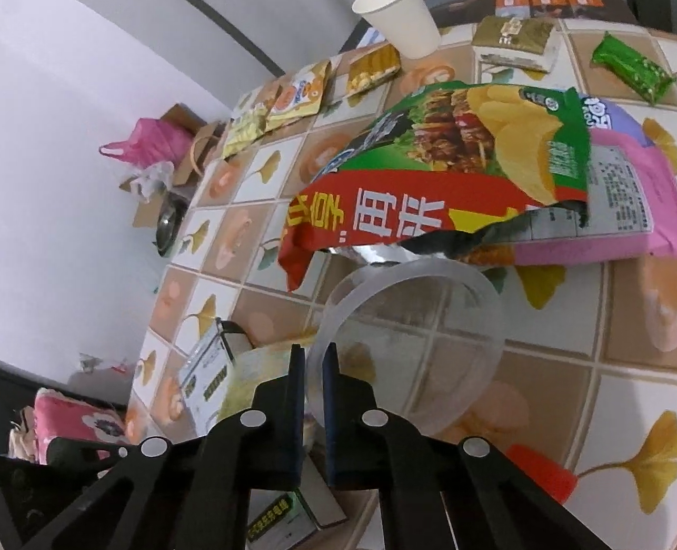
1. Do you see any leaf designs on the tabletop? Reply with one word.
Yes
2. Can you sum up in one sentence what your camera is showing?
My black gripper is in front of a clear round plastic container on a table with a tiled leaf pattern, with snack packets, small boxes and a white cup around it.
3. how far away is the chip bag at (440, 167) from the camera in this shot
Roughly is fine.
approx. 11 cm
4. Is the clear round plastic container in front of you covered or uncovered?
Uncovered
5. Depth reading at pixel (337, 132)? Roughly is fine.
approx. 31 cm
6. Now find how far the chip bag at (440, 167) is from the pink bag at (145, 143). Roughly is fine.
approx. 128 cm
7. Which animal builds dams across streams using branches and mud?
The beaver
